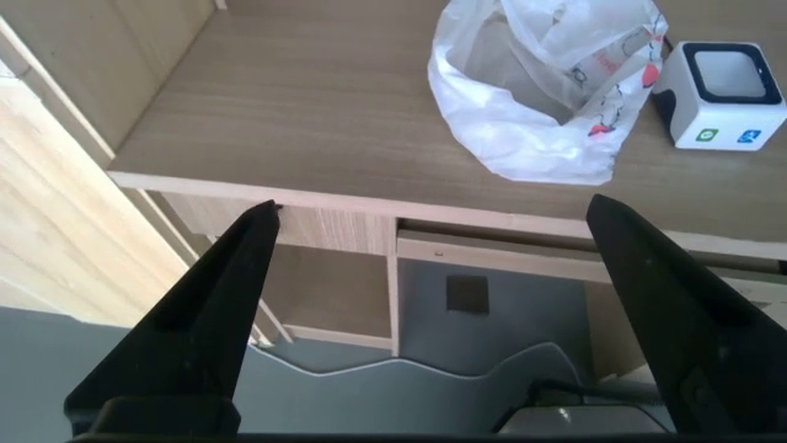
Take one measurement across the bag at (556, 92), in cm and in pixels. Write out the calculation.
Real size: about 23.8 cm
Endpoints: (433, 92), (648, 92)
Apparent size = 648 - 433 = 215 px
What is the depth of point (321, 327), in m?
0.95
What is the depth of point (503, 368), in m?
1.03
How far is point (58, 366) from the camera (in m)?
1.05
